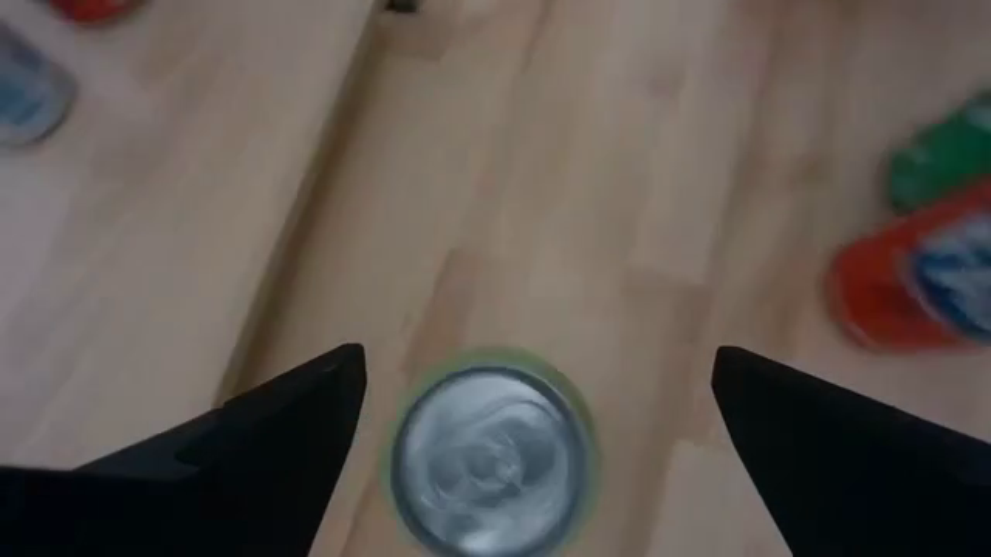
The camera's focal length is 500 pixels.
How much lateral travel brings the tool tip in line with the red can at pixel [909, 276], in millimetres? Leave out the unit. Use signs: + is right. 156
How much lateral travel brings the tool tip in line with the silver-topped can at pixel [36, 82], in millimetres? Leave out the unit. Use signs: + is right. -229
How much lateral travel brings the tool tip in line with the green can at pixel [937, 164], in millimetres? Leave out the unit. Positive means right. 196
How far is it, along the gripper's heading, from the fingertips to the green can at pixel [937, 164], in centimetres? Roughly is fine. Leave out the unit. 14
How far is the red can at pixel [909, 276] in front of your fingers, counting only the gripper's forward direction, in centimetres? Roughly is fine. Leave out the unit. 9
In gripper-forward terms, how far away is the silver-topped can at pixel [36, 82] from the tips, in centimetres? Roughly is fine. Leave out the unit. 15
